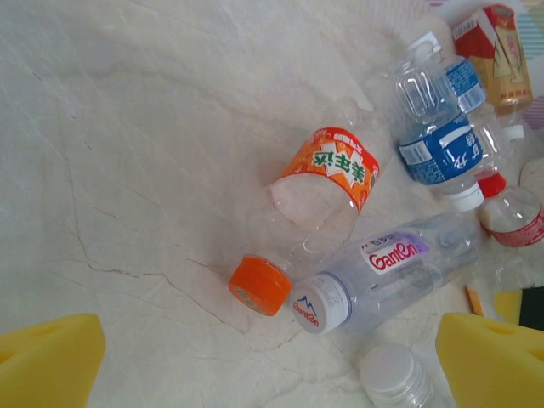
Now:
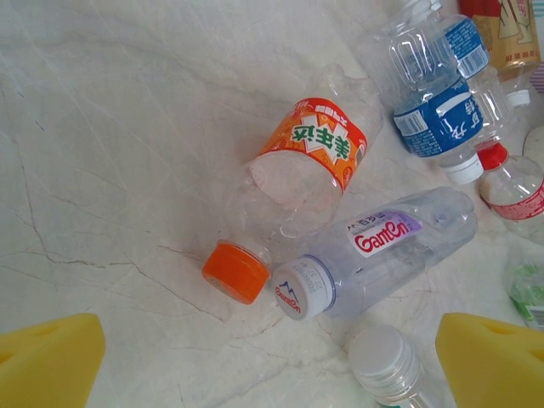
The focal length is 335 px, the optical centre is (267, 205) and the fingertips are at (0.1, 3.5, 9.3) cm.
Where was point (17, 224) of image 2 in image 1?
[64, 234]
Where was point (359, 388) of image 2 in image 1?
[370, 406]
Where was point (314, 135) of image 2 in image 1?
[333, 160]
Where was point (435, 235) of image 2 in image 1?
[441, 258]
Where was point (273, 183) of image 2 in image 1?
[295, 203]
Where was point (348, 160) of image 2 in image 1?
[364, 184]
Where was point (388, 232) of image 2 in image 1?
[398, 252]
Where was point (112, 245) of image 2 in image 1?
[146, 256]
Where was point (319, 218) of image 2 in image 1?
[337, 236]
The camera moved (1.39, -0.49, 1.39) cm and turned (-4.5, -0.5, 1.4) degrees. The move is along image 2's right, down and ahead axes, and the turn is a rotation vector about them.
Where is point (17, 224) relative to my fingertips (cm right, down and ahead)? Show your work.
Match in image 1: (64, 234)
Lens distortion: small
With the camera's turn undone = (64, 234) rotated by (4.5, 0.5, -1.4) degrees = (69, 212)
Parallax in x = 69 - 17 = 52 px
Pixels from centre = 69 - 267 = -198 px
Depth = (focal length * move right - pixels from centre * move ahead) / parallax = (335 * 1.39 - (-198) * 1.39) / 52 = (465.65 - (-275.22)) / 52 = 740.87 / 52 = 14.2 cm
Right of the camera = (x - centre x) * depth / focal length = (17 - 267) * 14.2 / 335 = -10.6 cm
Down from the camera = (y - centre y) * depth / focal length = (224 - 205) * 14.2 / 335 = 0.8 cm
Offset = (right, down, depth) - fingertips = (-10.6, 0.8, 14.2) - (0.1, 3.5, 9.3) = (-10.7, -2.7, 4.9) cm
Between the fingers? no
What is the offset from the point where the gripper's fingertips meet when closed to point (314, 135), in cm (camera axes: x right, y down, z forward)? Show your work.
Match in image 1: (333, 160)
Lens distortion: small
With the camera's turn undone = (333, 160) rotated by (4.5, 0.5, -1.4) degrees = (336, 131)
Parallax in x = 336 - 314 = 22 px
Pixels from centre = 336 - 267 = 69 px
Depth = (focal length * move right - pixels from centre * move ahead) / parallax = (335 * 1.39 - 69 * 1.39) / 22 = (465.65 - 95.91) / 22 = 369.74 / 22 = 16.8 cm
Right of the camera = (x - centre x) * depth / focal length = (314 - 267) * 16.8 / 335 = 2.4 cm
Down from the camera = (y - centre y) * depth / focal length = (135 - 205) * 16.8 / 335 = -3.5 cm
Offset = (right, down, depth) - fingertips = (2.4, -3.5, 16.8) - (0.1, 3.5, 9.3) = (2.3, -7.0, 7.5) cm
Between the fingers? no
